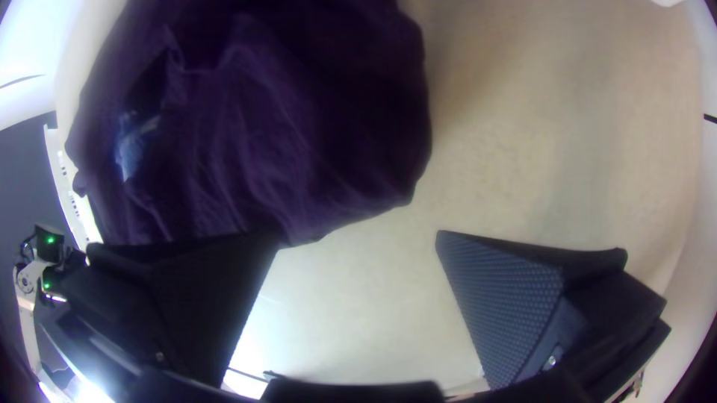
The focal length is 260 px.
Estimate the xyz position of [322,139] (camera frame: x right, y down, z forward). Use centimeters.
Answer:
(-1.6, -1.4, 11.0)

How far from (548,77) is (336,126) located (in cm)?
12.8

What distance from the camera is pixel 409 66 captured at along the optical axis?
0.11 metres

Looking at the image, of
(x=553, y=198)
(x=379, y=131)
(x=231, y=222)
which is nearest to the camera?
(x=379, y=131)

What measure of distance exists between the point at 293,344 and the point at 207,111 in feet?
0.85

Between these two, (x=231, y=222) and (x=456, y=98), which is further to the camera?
(x=231, y=222)

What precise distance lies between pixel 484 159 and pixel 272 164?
121mm

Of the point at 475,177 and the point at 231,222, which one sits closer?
the point at 475,177

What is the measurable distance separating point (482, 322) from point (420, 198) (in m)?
0.09

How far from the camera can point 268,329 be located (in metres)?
0.24

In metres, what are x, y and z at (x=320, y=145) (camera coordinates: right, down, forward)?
(-0.017, -0.011, 0.110)

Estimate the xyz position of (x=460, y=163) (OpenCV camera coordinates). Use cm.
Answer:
(6.0, -0.5, 14.3)

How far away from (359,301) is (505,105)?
180mm

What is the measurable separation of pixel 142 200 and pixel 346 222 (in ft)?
0.60

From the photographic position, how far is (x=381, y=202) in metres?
0.12

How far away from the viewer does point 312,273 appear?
193mm

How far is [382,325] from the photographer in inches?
7.82

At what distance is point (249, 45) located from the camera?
0.11 m

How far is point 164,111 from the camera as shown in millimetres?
158

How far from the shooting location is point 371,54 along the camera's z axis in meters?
0.10

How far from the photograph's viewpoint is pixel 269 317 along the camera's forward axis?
23.0 cm

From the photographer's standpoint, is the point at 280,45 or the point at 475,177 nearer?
the point at 280,45

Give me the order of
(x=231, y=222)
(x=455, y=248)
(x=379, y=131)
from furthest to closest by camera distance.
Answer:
1. (x=231, y=222)
2. (x=379, y=131)
3. (x=455, y=248)
